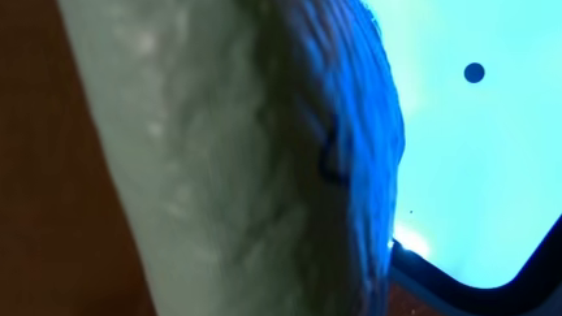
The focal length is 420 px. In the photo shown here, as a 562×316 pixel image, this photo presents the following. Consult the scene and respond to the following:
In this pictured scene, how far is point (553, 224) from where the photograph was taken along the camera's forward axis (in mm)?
76

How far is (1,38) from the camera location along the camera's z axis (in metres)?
0.17

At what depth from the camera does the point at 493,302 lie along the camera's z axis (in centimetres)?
8.7

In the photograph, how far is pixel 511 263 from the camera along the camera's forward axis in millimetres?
83

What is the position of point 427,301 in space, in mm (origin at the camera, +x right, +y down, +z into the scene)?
(36, 35, 101)

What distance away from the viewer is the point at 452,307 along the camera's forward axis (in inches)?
3.72

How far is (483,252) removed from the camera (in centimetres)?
8.8

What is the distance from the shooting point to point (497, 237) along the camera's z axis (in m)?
0.09

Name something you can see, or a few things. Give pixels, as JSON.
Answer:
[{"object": "glowing scanner window", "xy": [527, 117]}, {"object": "pale green packet", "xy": [241, 182]}]

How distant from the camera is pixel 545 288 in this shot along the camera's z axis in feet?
0.26

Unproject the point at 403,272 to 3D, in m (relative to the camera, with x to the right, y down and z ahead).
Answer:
(0.031, 0.028, 0.103)
